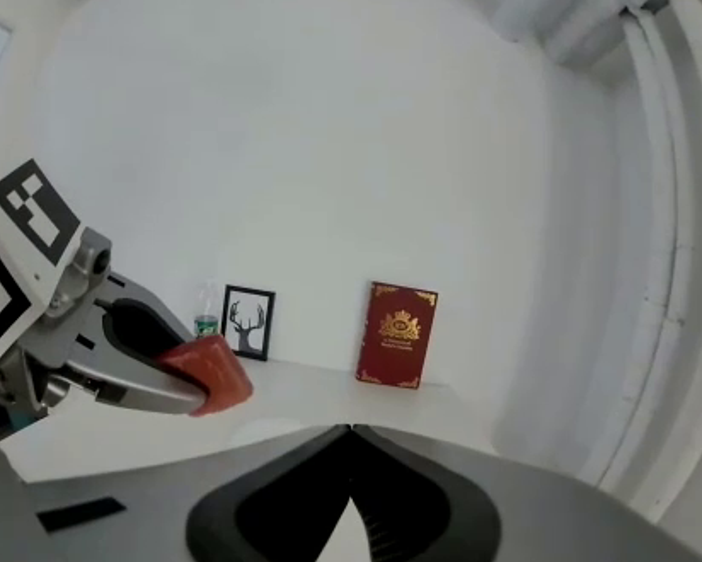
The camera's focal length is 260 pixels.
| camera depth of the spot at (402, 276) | 70.4 cm |
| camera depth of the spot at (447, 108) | 67.5 cm |
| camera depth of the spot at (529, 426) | 69.4 cm |
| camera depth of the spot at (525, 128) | 66.2 cm |
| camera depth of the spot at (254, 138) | 71.0 cm |
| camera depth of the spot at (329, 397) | 56.3 cm |
